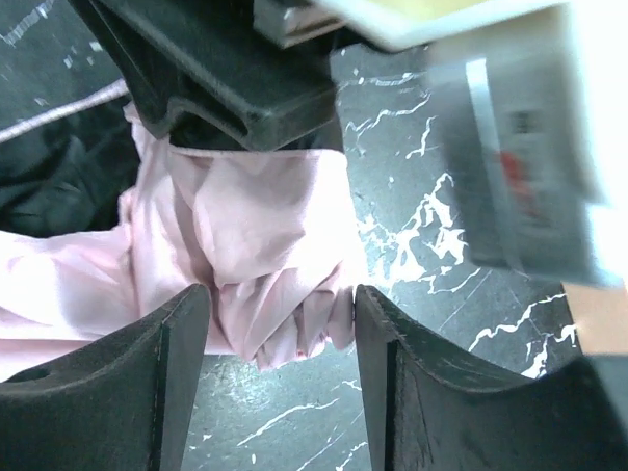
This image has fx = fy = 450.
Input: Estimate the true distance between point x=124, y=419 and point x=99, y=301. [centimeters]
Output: 8.5 cm
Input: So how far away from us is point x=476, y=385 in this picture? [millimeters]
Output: 63 mm
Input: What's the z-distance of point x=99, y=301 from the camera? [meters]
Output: 0.148 m
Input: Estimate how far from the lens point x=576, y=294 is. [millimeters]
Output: 290 mm
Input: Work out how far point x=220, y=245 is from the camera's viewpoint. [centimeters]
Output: 14.5 cm
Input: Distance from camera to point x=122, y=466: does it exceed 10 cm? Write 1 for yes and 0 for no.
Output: 0
